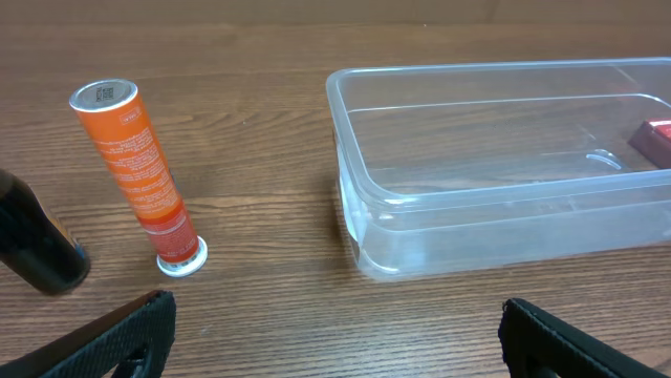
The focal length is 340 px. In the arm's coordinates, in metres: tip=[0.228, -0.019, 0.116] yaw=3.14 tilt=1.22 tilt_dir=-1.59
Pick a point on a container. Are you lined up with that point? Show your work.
Container: pixel (497, 177)
Spot straight below the gripper: below the picture
Offset right in the picture: about 0.161 m
Offset up in the picture: about 0.190 m
Picture right, in the arm's axes = (cos(yaw), sin(yaw)) = (cos(3.14), sin(3.14)) = (-1.000, 0.002)
Picture up, in the arm's axes = (-sin(yaw), cos(yaw)) = (-0.002, -1.000)
Move = offset right * picture right + offset up * picture up = 0.161 * (-1.000, 0.002) + 0.190 * (-0.002, -1.000) = (-0.161, -0.190) m
Target = tip + move = (0.228, -0.019) + (-0.161, -0.190) = (0.067, -0.209) m
Distance to move = sqrt((-0.161)^2 + (-0.190)^2) = 0.249 m
Lined up (within 0.02 m)? 0.249 >= 0.02, so no
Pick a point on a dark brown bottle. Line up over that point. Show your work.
Dark brown bottle: pixel (43, 253)
Spot straight below the gripper: below the picture
Offset right in the picture: about -0.170 m
Offset up in the picture: about 0.070 m
Picture right, in the arm's axes = (cos(yaw), sin(yaw)) = (cos(3.14), sin(3.14)) = (-1.000, 0.002)
Picture up, in the arm's axes = (-sin(yaw), cos(yaw)) = (-0.002, -1.000)
Move = offset right * picture right + offset up * picture up = -0.170 * (-1.000, 0.002) + 0.070 * (-0.002, -1.000) = (0.170, -0.070) m
Target = tip + move = (0.228, -0.019) + (0.170, -0.070) = (0.398, -0.089) m
Distance to move = sqrt(0.170^2 + (-0.070)^2) = 0.184 m
Lined up already (within 0.02 m)? 0.184 >= 0.02, so no
